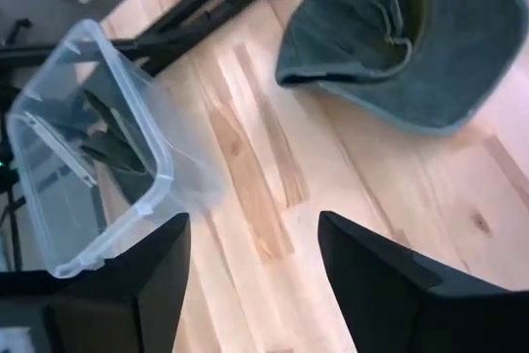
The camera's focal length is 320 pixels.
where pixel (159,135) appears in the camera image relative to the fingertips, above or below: Above.
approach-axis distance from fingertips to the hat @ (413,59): 245 mm.
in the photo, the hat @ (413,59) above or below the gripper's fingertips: Above.
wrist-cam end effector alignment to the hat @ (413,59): 174 mm right; 53 mm up.
